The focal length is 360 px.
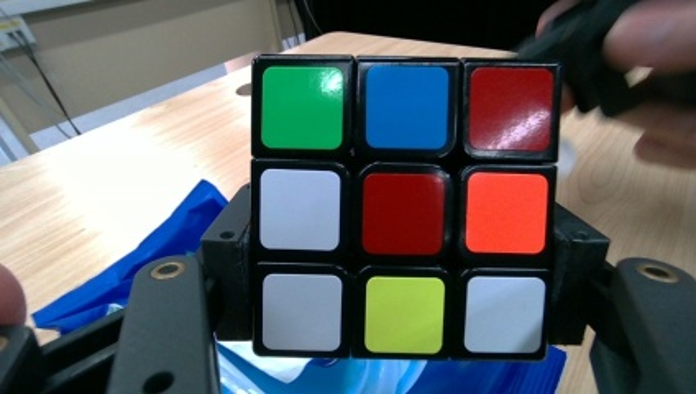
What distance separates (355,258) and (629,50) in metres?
0.137

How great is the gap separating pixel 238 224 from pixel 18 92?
1507mm

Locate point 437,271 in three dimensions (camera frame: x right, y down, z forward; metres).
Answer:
(0.019, 0.015, 0.073)

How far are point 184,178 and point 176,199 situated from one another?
2.9cm

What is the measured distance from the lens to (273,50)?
1787 mm

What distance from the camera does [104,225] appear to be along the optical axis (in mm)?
260

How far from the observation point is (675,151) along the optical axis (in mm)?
170

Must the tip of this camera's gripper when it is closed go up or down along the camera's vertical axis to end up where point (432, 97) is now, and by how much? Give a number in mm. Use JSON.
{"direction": "up", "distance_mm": 26}

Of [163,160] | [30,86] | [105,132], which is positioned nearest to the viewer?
[163,160]

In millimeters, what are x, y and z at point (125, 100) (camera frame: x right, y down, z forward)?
(-846, -365, 1355)

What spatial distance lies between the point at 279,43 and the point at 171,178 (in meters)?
1.671

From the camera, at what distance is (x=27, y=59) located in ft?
3.656

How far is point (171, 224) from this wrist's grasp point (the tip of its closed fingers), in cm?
14.1

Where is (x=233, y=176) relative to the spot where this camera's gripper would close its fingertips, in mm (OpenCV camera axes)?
(-104, -23, 182)

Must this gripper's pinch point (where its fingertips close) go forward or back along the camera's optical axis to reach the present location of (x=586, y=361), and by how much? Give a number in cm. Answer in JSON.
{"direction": "forward", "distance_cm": 3.8}

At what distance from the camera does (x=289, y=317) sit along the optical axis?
74mm

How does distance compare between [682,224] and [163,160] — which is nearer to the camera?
[682,224]

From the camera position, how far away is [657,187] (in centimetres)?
23.4

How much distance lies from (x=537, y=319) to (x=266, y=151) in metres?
0.065

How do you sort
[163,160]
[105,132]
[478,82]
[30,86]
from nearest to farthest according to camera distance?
[478,82], [163,160], [105,132], [30,86]

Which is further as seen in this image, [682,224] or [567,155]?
[567,155]

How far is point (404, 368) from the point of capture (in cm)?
13.9

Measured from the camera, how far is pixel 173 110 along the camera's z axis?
1.372 ft

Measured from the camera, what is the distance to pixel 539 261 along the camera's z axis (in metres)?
0.071

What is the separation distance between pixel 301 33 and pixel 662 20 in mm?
1871

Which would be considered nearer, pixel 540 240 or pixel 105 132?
pixel 540 240

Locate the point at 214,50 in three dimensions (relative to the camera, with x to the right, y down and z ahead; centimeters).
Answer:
(-58.0, -64.3, 155.8)
